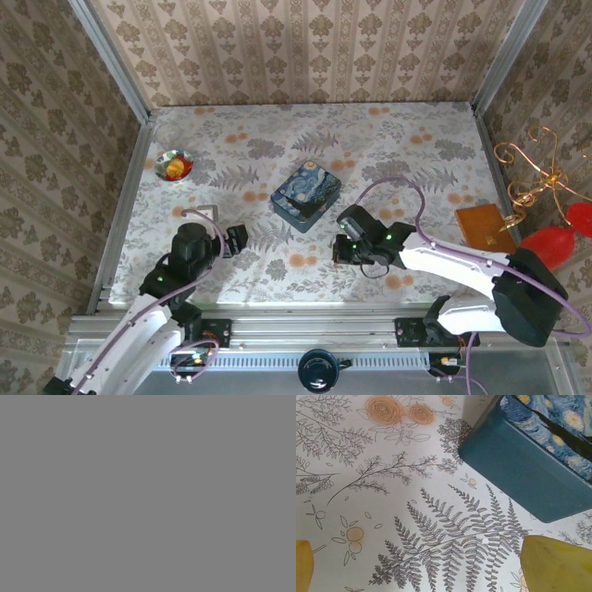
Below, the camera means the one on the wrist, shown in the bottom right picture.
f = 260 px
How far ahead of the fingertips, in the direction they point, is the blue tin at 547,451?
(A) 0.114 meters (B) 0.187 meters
A
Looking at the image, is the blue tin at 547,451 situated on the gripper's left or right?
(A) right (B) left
A
